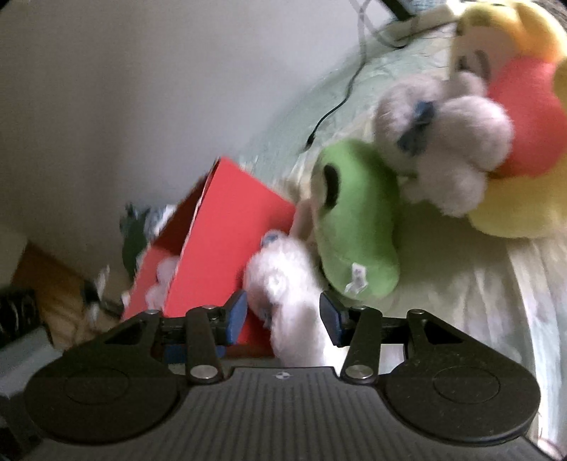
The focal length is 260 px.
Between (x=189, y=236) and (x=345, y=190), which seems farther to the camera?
(x=189, y=236)

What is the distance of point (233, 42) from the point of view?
502mm

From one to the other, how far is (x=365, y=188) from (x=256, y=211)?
5.72 inches

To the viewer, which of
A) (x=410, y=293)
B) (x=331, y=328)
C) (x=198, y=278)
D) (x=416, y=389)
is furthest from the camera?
(x=198, y=278)

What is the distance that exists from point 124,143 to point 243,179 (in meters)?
0.729

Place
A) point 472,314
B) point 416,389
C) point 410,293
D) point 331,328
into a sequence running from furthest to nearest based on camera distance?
point 410,293, point 472,314, point 331,328, point 416,389

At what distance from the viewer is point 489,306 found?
0.124 meters

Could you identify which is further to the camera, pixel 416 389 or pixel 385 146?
pixel 385 146

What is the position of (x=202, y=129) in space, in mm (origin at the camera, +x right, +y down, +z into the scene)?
(-239, -302, 715)

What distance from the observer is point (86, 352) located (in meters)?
0.051

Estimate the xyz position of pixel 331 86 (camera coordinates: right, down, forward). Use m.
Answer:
(0.100, -0.308, 0.498)

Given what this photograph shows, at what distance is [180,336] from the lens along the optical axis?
0.273 ft

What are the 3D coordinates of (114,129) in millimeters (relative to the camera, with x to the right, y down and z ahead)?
(-571, -344, 712)

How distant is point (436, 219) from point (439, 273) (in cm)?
4.5

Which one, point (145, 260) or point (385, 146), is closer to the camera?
point (385, 146)

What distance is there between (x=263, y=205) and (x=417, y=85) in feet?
0.682

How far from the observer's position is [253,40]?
49.8 centimetres

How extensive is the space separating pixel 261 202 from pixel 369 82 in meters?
0.286

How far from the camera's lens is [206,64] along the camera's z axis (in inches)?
21.61

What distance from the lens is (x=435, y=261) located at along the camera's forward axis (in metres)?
0.173

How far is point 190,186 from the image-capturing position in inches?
36.09

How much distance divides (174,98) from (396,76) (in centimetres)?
58.0

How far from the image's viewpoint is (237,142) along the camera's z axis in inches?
29.40
